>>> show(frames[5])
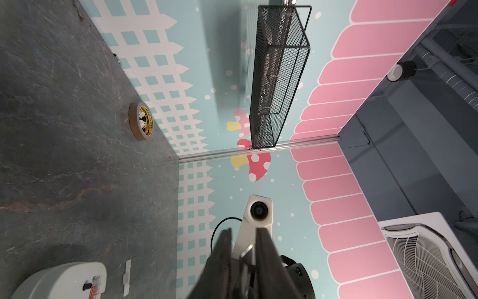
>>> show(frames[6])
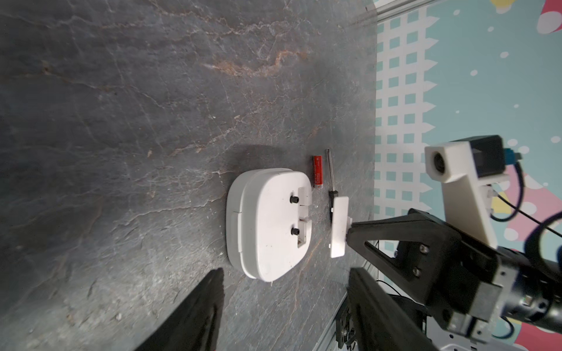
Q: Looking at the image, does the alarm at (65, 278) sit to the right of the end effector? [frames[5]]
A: no
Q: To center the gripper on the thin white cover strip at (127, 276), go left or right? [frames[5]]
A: left
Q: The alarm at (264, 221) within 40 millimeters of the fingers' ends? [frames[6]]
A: no
